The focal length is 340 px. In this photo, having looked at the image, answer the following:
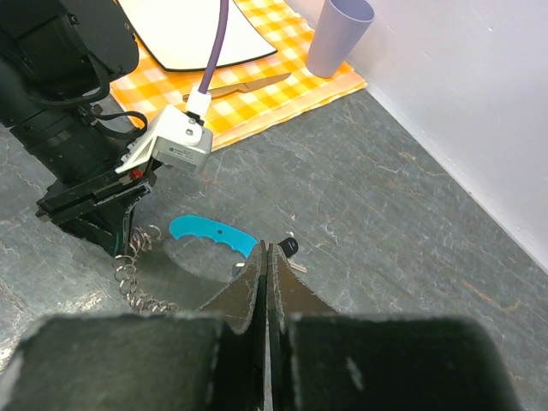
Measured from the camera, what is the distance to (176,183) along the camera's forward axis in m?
0.426

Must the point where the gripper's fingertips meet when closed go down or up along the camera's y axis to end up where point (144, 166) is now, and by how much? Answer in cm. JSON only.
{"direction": "up", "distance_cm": 5.2}

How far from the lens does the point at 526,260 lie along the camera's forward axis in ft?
1.844

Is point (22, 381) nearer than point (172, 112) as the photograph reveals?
Yes

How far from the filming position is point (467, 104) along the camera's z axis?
56.7 cm

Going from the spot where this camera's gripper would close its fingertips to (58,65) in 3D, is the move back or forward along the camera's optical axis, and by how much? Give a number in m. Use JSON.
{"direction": "forward", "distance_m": 0.059}

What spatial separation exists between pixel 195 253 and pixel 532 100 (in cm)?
54.0

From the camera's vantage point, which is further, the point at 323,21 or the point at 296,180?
the point at 323,21

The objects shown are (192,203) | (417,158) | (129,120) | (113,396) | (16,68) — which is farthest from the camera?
(417,158)

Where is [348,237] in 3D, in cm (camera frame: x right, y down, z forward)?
(10.6, 4.4, 46.9)

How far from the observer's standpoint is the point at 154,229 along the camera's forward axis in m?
0.388

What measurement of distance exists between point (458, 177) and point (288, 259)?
395mm

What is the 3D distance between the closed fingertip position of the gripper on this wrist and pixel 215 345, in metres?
0.114

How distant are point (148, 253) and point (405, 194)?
1.325 feet

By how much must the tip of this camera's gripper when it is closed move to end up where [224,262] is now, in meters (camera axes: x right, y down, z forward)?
(-0.054, 0.045, 0.246)

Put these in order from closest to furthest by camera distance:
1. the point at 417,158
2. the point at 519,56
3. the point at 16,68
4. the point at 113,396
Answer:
1. the point at 113,396
2. the point at 16,68
3. the point at 519,56
4. the point at 417,158

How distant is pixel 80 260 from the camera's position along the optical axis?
13.65 inches

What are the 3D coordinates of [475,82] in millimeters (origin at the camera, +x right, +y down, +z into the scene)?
(334, -203, 544)

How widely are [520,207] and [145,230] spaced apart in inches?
24.01

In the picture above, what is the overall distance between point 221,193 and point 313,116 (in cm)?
23.4

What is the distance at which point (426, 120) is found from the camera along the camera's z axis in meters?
0.628

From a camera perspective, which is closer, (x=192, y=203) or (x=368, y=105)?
(x=192, y=203)

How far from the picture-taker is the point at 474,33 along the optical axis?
20.33 inches

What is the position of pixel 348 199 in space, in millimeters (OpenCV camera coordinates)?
(114, -11, 504)

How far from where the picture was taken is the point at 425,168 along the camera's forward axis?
0.597 m

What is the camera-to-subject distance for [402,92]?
0.639m

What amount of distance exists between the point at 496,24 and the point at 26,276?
68.7cm
